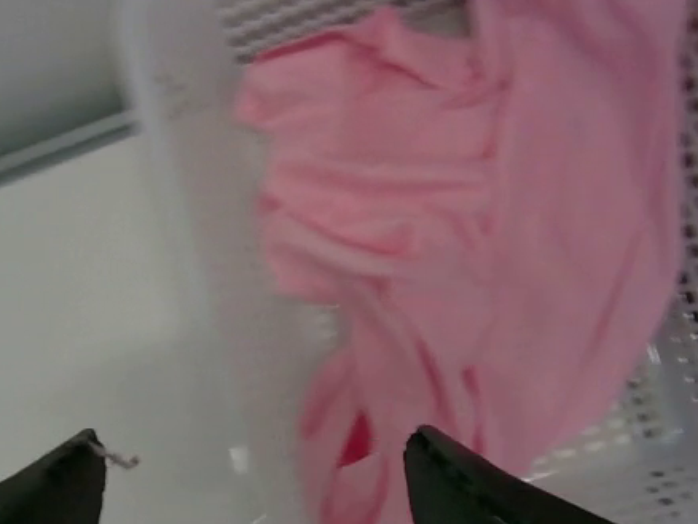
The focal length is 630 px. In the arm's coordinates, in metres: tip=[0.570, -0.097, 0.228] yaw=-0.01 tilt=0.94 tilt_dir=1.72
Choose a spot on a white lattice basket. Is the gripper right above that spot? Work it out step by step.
White lattice basket: at (673, 470)
Going straight down, the gripper lands at: (327, 416)
Gap right in the image ≈ 0.174 m
Gap up in the image ≈ -0.028 m
Image right, in the arm's axes = (cos(yaw), sin(yaw)) = (cos(-0.01), sin(-0.01)) = (1.000, -0.010)
Image up, in the arm's axes = (-sin(yaw), cos(yaw)) = (0.010, 1.000)
Move = gap right * image right + gap up * image up = 0.174 * (1.000, -0.010) + (-0.028) * (0.010, 1.000) = (0.174, -0.030) m
Target = tip + move = (0.570, -0.097) + (0.174, -0.030) = (0.744, -0.127) m
Length of the move = sqrt(0.174^2 + (-0.030)^2) = 0.177 m
Lined up (within 0.02 m)? 0.177 >= 0.02, so no
